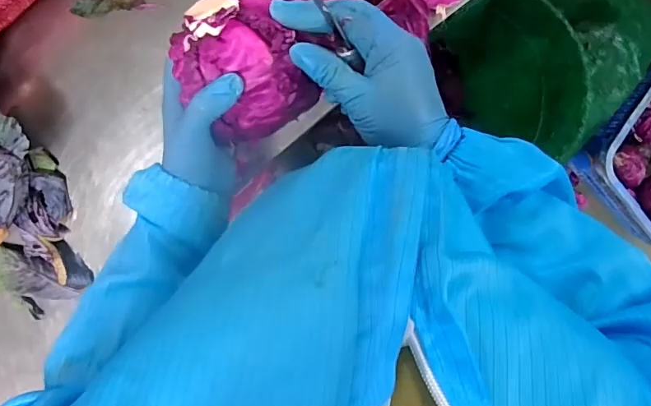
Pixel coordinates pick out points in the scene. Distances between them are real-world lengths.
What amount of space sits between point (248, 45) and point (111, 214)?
0.34m

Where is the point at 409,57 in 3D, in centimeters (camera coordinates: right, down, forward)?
(5.6, -10.1, 33.6)

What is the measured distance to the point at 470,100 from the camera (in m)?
1.14

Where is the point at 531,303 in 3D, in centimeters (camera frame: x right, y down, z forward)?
(9.3, 4.2, 21.1)

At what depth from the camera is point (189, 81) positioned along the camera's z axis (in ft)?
1.18

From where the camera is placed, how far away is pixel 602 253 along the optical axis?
32.7 centimetres

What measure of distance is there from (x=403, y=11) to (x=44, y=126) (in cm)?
46.0

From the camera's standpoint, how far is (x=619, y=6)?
1040 millimetres

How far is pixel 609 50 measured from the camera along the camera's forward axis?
103.6 centimetres

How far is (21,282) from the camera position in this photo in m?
0.60

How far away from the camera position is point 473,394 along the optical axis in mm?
174

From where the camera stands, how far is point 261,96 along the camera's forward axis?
36.4 cm

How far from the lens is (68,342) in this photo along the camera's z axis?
36.0 cm

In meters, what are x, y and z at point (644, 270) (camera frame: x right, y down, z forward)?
(0.241, 0.041, 0.327)
